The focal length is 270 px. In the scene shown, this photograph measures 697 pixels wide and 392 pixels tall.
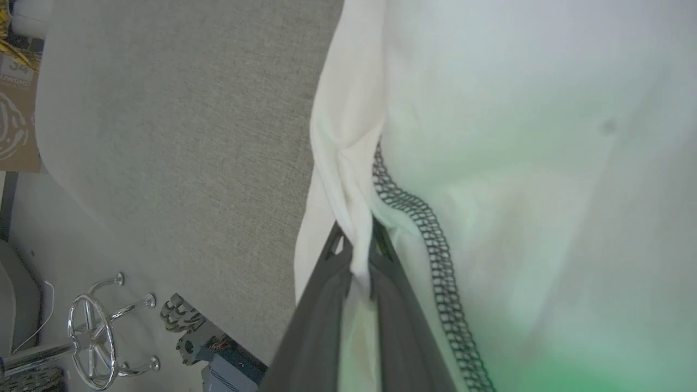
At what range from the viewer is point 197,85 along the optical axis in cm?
17.5

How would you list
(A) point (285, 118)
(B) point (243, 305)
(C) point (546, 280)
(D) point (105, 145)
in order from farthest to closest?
1. (D) point (105, 145)
2. (B) point (243, 305)
3. (A) point (285, 118)
4. (C) point (546, 280)

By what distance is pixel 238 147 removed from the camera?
0.160 metres

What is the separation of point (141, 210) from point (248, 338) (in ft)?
0.452

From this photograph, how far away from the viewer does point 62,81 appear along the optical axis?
29.4 cm

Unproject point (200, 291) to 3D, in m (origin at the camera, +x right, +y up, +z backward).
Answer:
(-0.104, -0.067, -0.186)

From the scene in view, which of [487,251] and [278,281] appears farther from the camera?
[278,281]

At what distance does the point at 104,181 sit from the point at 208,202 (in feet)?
0.514

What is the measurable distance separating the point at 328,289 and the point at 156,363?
3.713 feet

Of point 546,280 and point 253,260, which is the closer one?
point 546,280

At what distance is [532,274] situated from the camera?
0.303 ft

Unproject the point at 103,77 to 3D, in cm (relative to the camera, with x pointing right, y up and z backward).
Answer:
(-23.1, 11.2, -24.2)

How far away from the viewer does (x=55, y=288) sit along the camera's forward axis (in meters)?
1.211

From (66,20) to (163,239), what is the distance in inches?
12.98

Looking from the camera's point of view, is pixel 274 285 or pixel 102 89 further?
pixel 102 89

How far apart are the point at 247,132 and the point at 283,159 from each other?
0.031 meters

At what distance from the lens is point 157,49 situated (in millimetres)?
199

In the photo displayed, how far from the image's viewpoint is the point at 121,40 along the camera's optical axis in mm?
228

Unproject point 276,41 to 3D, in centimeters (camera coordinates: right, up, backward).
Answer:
(-3.9, 8.5, -14.6)

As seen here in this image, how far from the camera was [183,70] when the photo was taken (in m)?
0.183

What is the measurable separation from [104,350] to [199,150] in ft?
3.603

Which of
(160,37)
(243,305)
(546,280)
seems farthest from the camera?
(160,37)

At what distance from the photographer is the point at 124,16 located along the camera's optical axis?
8.96 inches
